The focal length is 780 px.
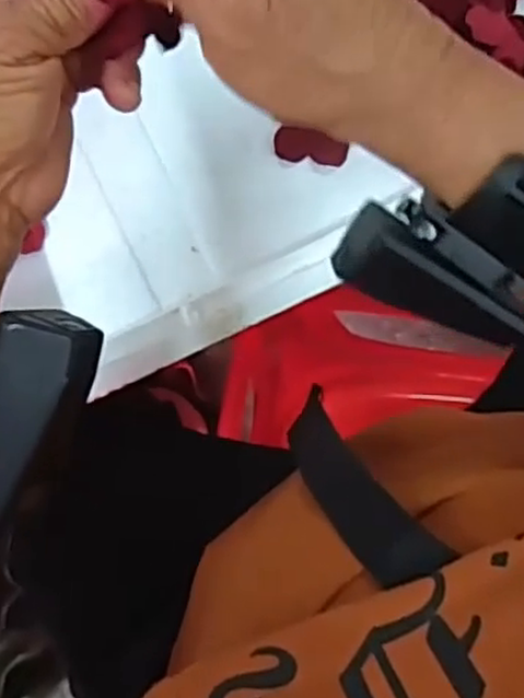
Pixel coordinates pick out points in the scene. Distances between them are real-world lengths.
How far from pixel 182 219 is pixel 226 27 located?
0.259 m

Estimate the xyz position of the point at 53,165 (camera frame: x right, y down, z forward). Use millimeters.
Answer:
(-74, -65, 266)

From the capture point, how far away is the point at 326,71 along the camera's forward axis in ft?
0.738

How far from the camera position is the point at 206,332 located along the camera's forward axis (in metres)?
0.432

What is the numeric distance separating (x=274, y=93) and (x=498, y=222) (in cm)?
8.0

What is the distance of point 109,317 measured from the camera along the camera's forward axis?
47.9 centimetres

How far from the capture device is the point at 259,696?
9.00 inches

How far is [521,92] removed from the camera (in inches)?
9.53

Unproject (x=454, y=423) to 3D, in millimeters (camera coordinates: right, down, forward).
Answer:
(89, 33, 392)

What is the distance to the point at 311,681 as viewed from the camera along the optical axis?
9.16 inches

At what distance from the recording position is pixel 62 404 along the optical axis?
0.244 meters

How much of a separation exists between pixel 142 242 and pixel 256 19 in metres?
0.273

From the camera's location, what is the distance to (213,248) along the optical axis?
1.554 ft

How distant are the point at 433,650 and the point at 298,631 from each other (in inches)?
1.71

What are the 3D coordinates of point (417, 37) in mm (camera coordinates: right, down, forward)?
(46, -94, 234)

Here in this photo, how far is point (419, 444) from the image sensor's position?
358 mm
